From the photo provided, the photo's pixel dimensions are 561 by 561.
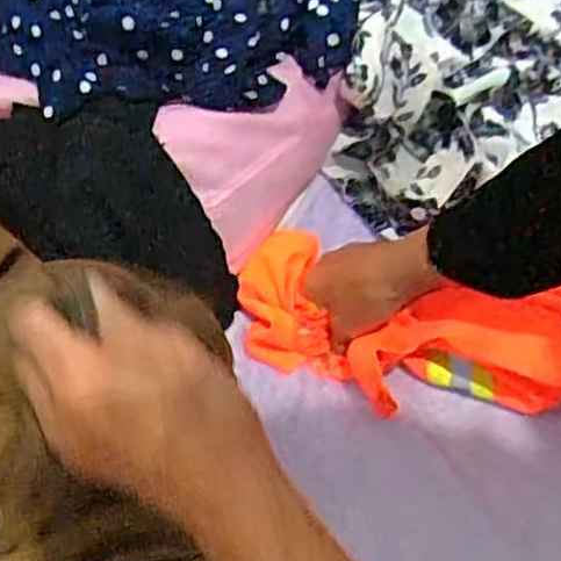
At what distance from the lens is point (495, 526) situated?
596mm

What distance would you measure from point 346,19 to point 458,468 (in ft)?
1.18

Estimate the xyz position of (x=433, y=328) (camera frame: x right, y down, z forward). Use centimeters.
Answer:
(11.1, 4.0, 60.1)

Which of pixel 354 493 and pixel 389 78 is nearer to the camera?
pixel 354 493

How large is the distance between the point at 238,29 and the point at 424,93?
153mm

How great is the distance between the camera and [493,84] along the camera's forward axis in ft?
2.43

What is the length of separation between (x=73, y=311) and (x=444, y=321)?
14.02 inches

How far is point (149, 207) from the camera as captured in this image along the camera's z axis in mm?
574

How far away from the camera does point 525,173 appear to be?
1.679ft

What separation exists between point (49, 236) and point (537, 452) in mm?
424

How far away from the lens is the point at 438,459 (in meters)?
0.62

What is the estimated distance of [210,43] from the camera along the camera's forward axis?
2.008ft

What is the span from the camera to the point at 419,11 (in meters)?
0.71

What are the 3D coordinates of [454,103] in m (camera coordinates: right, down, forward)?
(0.140, -0.143, 0.735)

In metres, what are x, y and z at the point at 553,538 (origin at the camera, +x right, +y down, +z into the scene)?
(0.207, 0.201, 0.601)

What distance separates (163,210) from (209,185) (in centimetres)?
4.3

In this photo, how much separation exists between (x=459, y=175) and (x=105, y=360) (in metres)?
0.45

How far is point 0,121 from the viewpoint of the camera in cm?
54.3

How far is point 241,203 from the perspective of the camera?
2.012 feet
